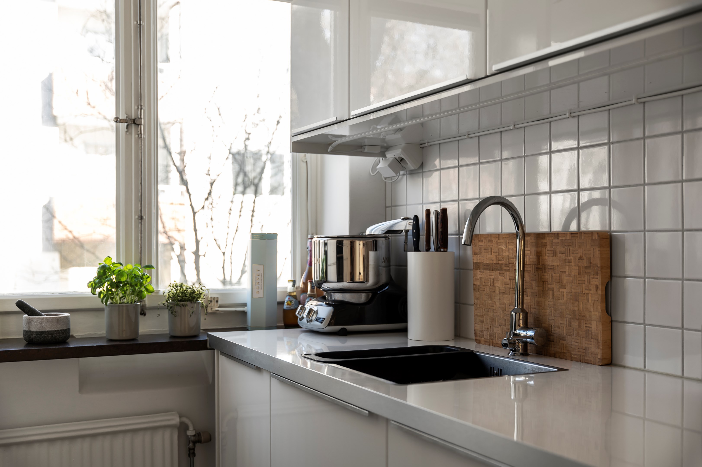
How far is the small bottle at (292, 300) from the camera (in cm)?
271.8
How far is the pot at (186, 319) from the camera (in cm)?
249.7
